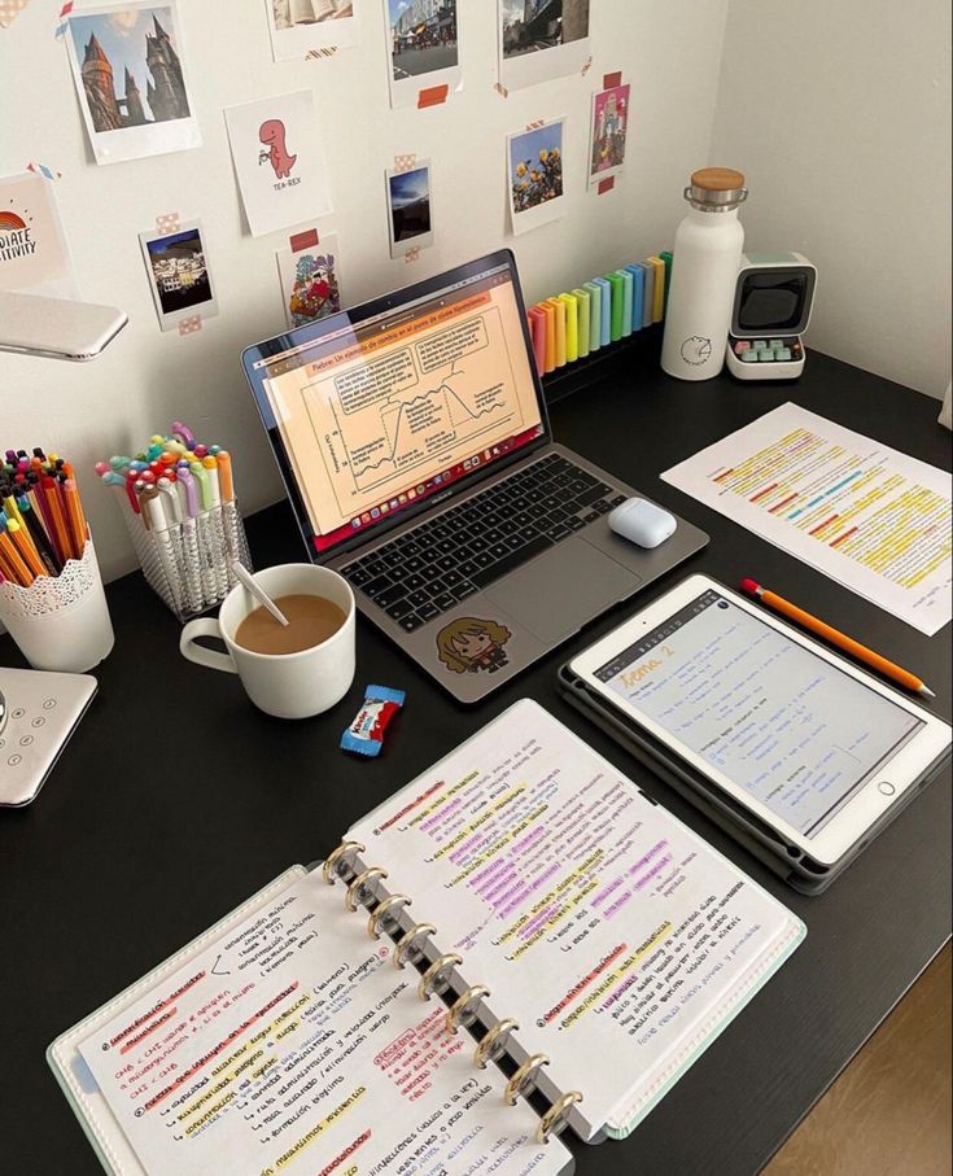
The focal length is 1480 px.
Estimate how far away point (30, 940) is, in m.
0.950
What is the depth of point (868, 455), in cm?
129.2
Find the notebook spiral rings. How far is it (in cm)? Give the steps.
Position in the image: (444, 980)
Edge pixels: (332, 851), (565, 1126)
Size in pixels = √((565 - 332)² + (1126 - 851)²) = 360 px
Real size ≈ 22.5 cm
Depth = focal length × real size / size in pixels = 1480 × 22.5 / 360 = 92.5 cm
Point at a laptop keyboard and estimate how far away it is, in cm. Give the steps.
Position in the image: (481, 540)
Edge pixels: (367, 597), (598, 480)
Size in pixels = √((598 - 367)² + (597 - 480)²) = 259 px
Real size ≈ 20.8 cm
Depth = focal length × real size / size in pixels = 1480 × 20.8 / 259 = 118.9 cm
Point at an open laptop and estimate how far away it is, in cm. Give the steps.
Position in the image: (449, 476)
Edge pixels: (336, 317), (558, 643)
Size in pixels = √((558 - 336)² + (643 - 317)²) = 394 px
Real size ≈ 31.5 cm
Depth = focal length × real size / size in pixels = 1480 × 31.5 / 394 = 118.3 cm
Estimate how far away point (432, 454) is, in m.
1.213
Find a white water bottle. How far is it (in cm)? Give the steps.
Position in the image: (703, 276)
Edge pixels: (687, 377), (721, 167)
Size in pixels = √((721 - 687)² + (377 - 167)²) = 213 px
Real size ≈ 19.0 cm
Depth = focal length × real size / size in pixels = 1480 × 19.0 / 213 = 132.0 cm
